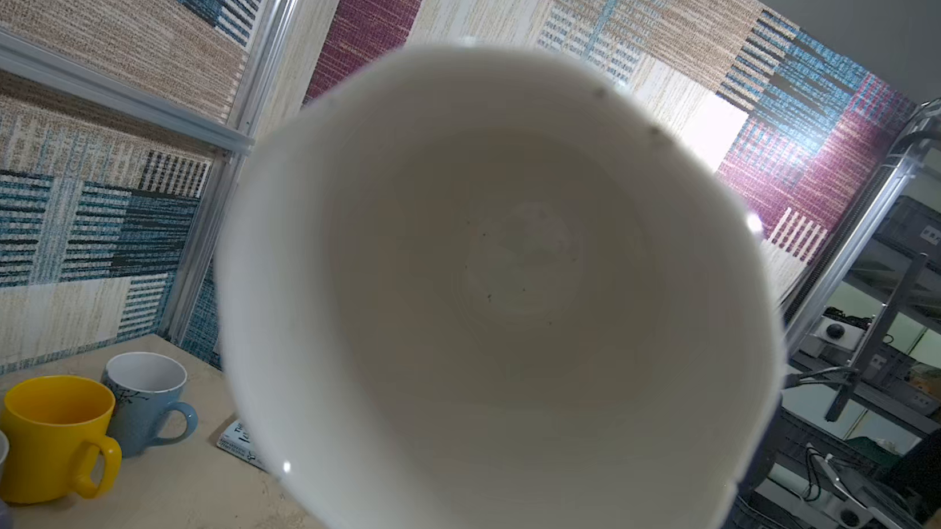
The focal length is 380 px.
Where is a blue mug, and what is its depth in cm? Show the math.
Pixel: (142, 376)
Edges: (134, 352), (156, 446)
Size in pixels = √((156 − 134)² + (446 − 352)²) = 97 px
Real size ≈ 11.7 cm
Depth = focal length × real size ÷ size in pixels = 380 × 11.7 ÷ 97 = 45.8 cm
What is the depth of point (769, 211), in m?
0.649
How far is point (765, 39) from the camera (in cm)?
60.0
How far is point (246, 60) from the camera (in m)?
0.663
